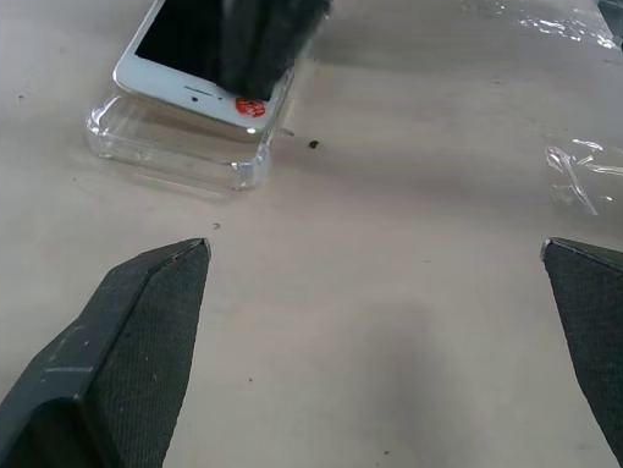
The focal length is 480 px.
What's the distance from my viewpoint to the point at (524,433)? A rough figure will do. Spell it out.
one hundred fourteen millimetres

depth from camera for the point at (514,374)
A rough figure will do. Spell it out.
one hundred twenty-four millimetres

I need the actual distance from the point at (71,341) to the point at (524,132), not the on-screen one. A rough figure will do. Spell it out.
one hundred eighty-nine millimetres

Say the depth of the point at (524,132). A rough figure will do. Spell it out.
one hundred ninety-eight millimetres

What's the depth to the point at (204,179)? A rough figure will do. Spell it out.
one hundred fifty-seven millimetres

